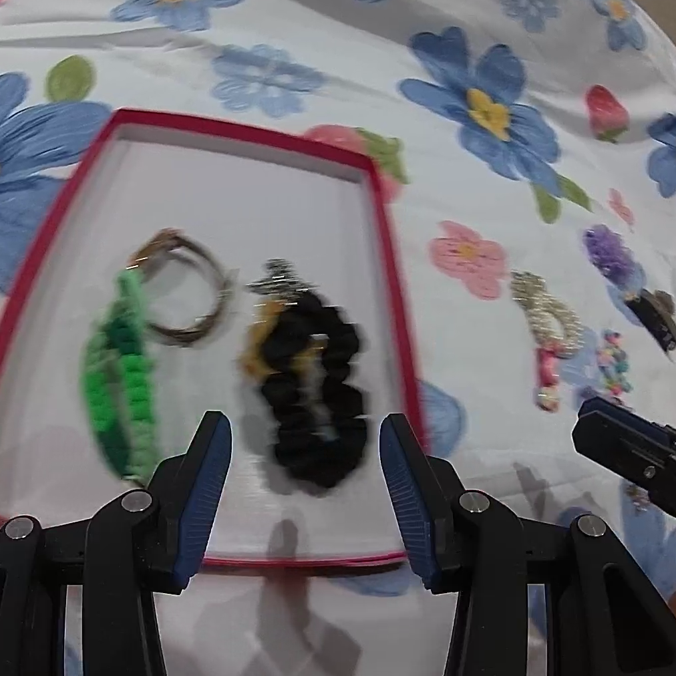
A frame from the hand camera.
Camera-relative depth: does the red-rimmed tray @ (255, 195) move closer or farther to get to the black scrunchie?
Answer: Closer.
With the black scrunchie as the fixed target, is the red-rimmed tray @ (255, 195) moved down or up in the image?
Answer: Down.
